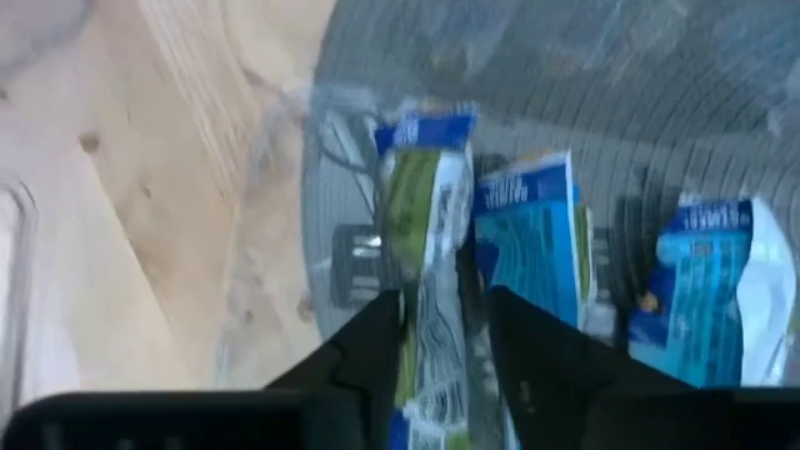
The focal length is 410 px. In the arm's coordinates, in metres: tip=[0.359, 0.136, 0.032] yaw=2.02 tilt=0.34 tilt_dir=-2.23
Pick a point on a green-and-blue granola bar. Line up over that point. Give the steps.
Green-and-blue granola bar: at (425, 214)
Where the gripper would land: (440, 300)
Error right in the image ≈ -0.003 m
Error up in the image ≈ 0.024 m
Image right, in the arm's axes = (cos(yaw), sin(yaw)) = (cos(2.02), sin(2.02)) = (-0.434, 0.901)
Image up, in the arm's axes = (-sin(yaw), cos(yaw)) = (-0.901, -0.434)
Move = error right × image right + error up × image up = -0.003 × (-0.434, 0.901) + 0.024 × (-0.901, -0.434) = (-0.020, -0.013) m
New position = tip + move = (0.359, 0.136) + (-0.020, -0.013) = (0.339, 0.123) m
Length of the move = √((-0.020)² + (-0.013)²) = 0.024 m
Lined up already (within 0.02 m)? 0.024 ≥ 0.02, so no
